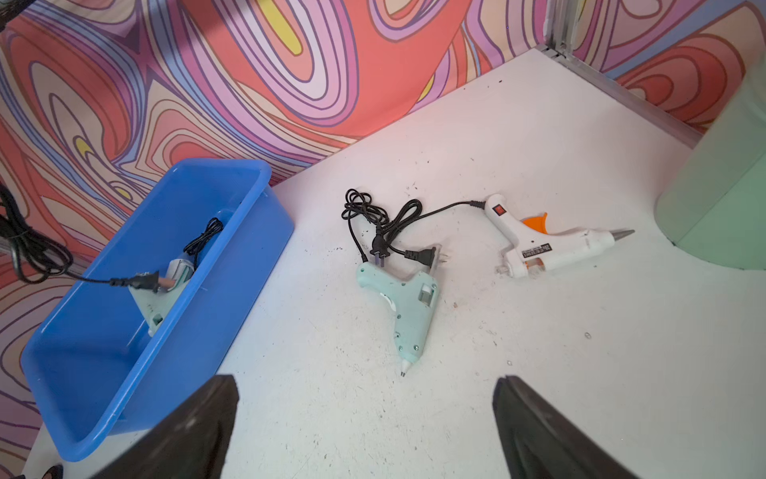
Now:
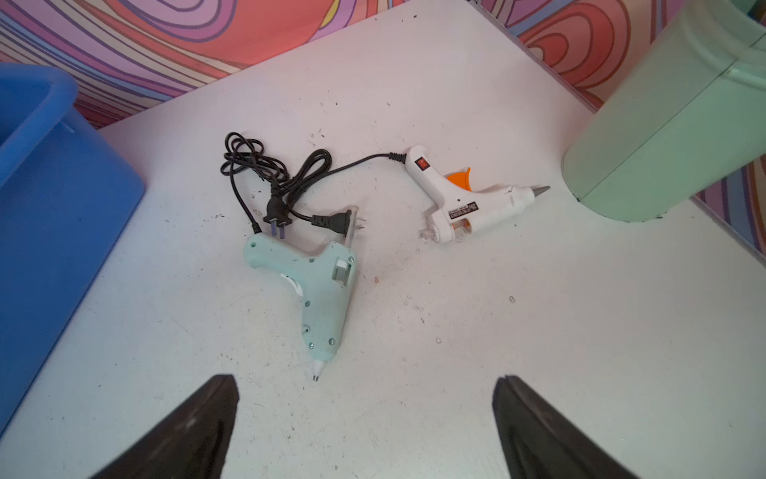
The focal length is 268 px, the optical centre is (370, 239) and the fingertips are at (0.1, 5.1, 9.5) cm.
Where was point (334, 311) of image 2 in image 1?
[419, 324]
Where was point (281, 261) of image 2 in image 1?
[381, 283]
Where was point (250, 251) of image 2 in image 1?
[359, 275]
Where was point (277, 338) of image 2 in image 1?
[375, 341]
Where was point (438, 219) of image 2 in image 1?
[511, 257]
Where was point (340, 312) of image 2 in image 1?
[423, 326]
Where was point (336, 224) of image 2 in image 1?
[423, 257]
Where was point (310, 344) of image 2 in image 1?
[400, 347]
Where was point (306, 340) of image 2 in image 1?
[397, 344]
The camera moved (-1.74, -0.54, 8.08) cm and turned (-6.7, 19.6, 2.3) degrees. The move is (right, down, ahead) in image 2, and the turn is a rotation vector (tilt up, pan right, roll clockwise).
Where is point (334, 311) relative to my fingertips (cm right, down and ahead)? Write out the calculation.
Same point in image 1: (419, 324)
Lens distortion: small, but non-square pixels can throw off triangulation
Depth ≈ 24.3 cm
Right of the camera ≈ -3.2 cm
Down from the camera ≈ 6.1 cm
From the fingertips = (right, down, depth) - fingertips = (-3.2, 6.1, 24.3) - (0.1, 5.1, 9.5) = (-3.3, 1.0, 14.8) cm
If I closed now, would that point be between the fingertips? no
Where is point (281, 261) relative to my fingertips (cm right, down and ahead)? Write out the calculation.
Same point in image 1: (381, 283)
Lens distortion: small
Without the rotation = (381, 283) rotated by (6.7, -19.6, -2.3) degrees = (288, 254)
Parallax in x = 288 - 281 = 7 px, too small to triangulate
Depth ≈ 26.4 cm
Right of the camera ≈ -8.7 cm
Down from the camera ≈ 2.0 cm
From the fingertips = (right, down, depth) - fingertips = (-8.7, 2.0, 26.4) - (0.1, 5.1, 9.5) = (-8.8, -3.1, 16.9) cm
If I closed now, would that point be between the fingertips? no
